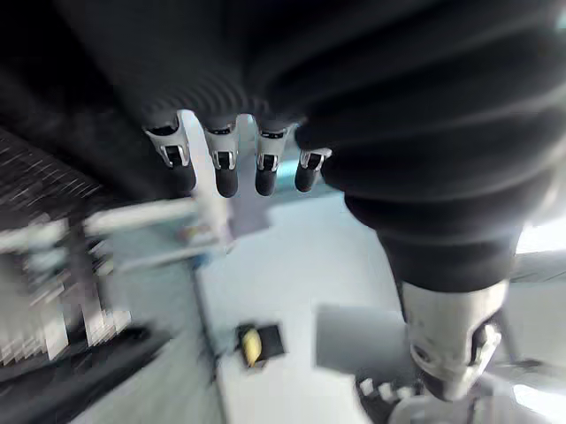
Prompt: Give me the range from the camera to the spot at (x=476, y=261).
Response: 4.2in

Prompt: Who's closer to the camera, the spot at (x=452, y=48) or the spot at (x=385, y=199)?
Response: the spot at (x=452, y=48)

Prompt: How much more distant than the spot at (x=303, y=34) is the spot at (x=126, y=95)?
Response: 1.3in

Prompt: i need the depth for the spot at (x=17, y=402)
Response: 9.5in

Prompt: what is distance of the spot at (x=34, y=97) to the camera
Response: 10.6in

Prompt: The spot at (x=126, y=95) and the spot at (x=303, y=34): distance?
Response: 3.0in

